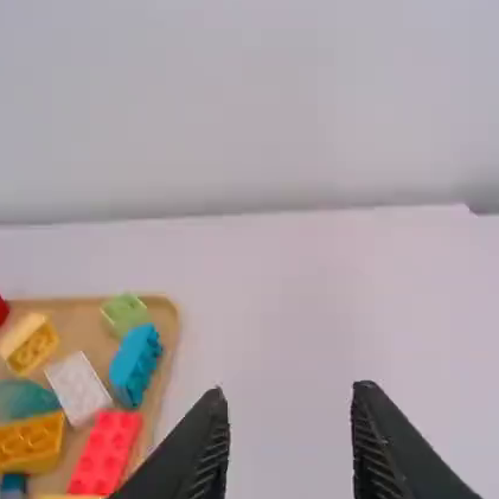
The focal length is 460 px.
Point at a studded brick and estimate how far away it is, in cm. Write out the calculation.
Position in the image: (13, 446)
Opposite edges: (6, 425), (16, 472)
Size in pixels = sqrt((16 - 6)**2 + (472 - 425)**2) = 48 px
Actual size ~ 3.3 cm
Distance from the camera = focal length * actual size / size in pixels = 460 * 3.3 / 48 = 31.6 cm
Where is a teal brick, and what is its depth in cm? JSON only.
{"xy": [135, 363], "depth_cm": 35.2}
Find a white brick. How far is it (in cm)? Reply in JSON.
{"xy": [80, 388], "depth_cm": 35.7}
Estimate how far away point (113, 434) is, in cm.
32.7
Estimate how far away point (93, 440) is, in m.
0.323
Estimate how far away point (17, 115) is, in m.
0.527
